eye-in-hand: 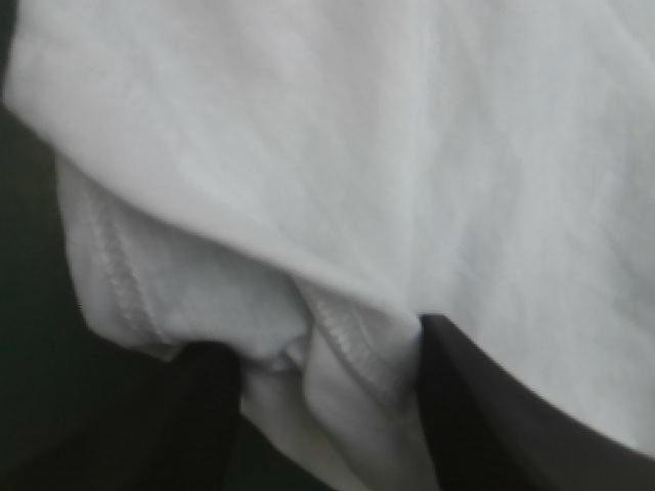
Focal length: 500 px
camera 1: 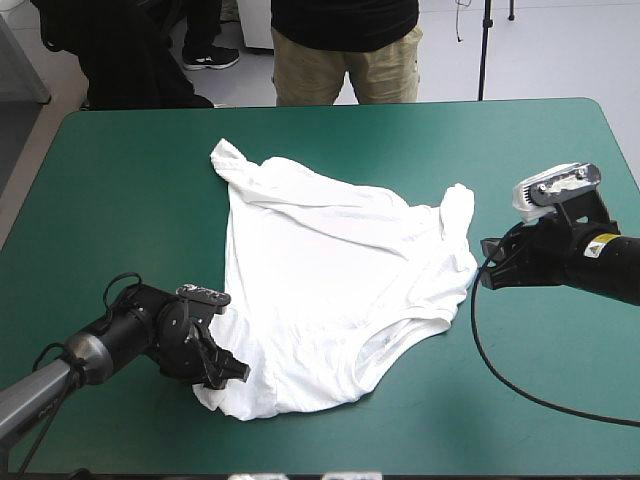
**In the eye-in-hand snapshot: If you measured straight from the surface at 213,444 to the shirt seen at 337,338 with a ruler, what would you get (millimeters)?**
Approximately 32 mm

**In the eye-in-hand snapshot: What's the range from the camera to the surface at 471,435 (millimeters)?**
Approximately 82 mm

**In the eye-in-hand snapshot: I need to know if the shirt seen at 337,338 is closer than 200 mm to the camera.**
Yes

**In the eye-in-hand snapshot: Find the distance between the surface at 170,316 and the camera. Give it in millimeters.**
Approximately 104 mm

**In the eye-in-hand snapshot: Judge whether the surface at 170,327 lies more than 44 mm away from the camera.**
Yes

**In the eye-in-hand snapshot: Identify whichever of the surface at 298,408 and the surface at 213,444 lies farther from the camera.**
The surface at 298,408

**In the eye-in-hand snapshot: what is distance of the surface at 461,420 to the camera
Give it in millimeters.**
Approximately 87 mm

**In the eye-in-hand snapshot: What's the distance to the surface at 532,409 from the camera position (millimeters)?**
Approximately 78 mm

